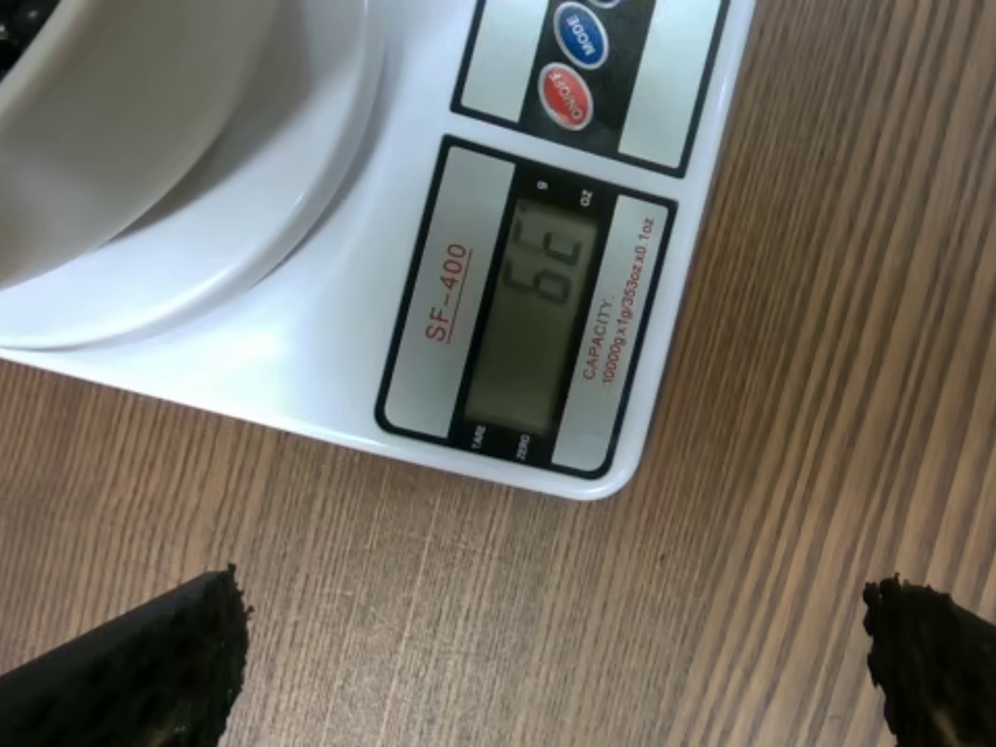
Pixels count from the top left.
vertical end effector jog to the blue button located at (579, 30) in wrist frame ... Up by 76 millimeters
hand lateral shift for the scale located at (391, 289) ... Left by 40 millimeters
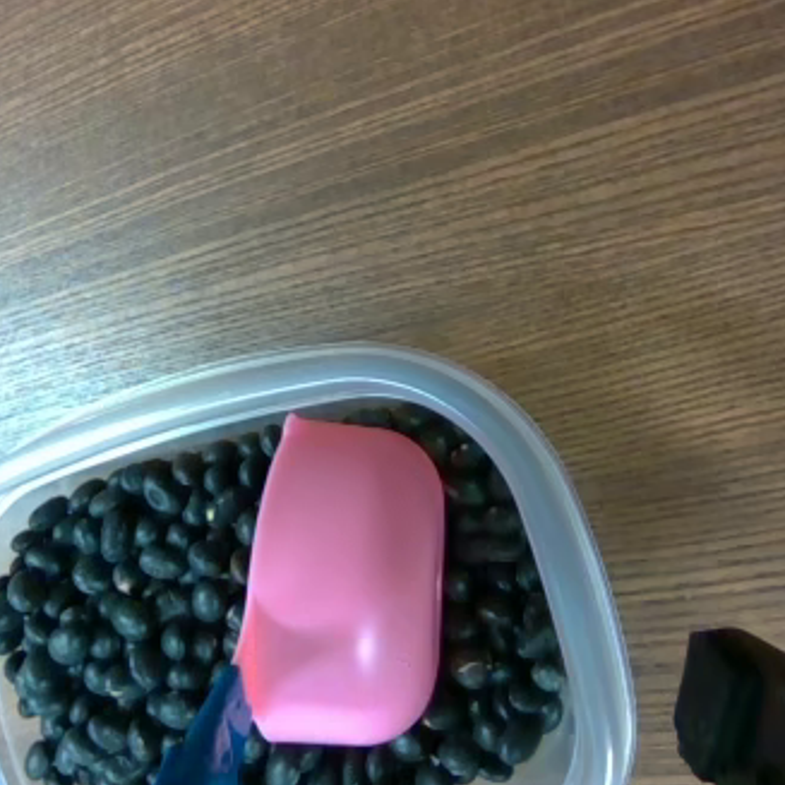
hand lateral shift for the bowl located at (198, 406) ... Left by 29 millimeters
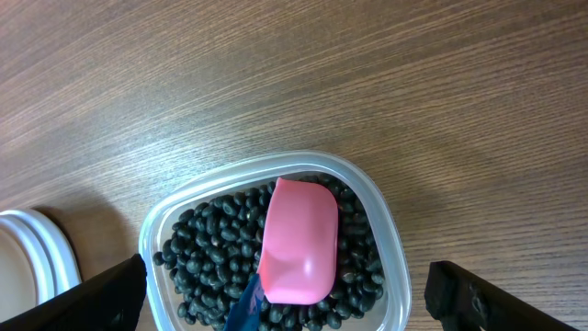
hand lateral shift for the bowl located at (258, 170) ... Left by 19 millimeters
